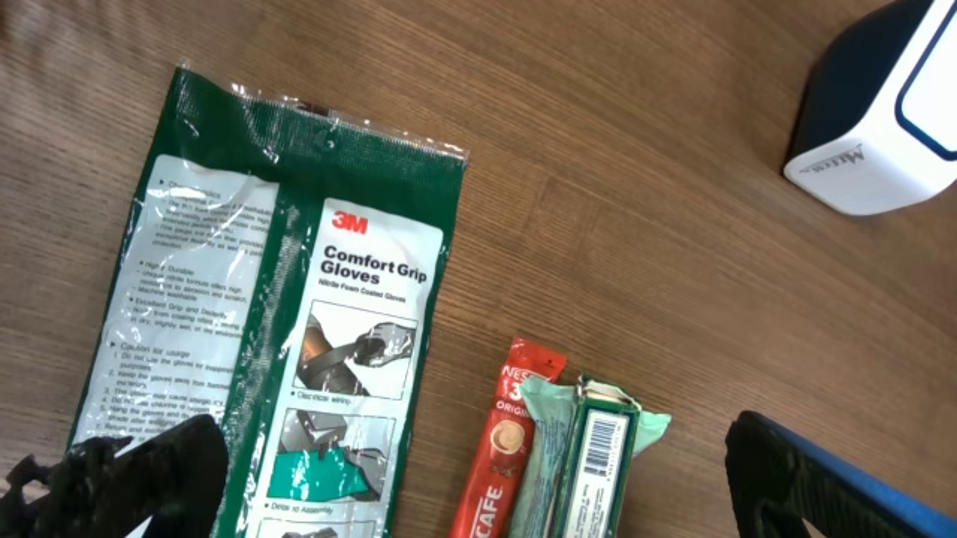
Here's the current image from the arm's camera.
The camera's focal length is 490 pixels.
required lateral move for the green packet at (287, 239)	left
TCP advance needed to reach the red coffee stick (mm)	138
remaining stroke from the fingertips to the green packet at (287, 239) (mm)	125
hand lateral shift for the red coffee stick (mm)	28 right
viewer distance to the barcode (mm)	201
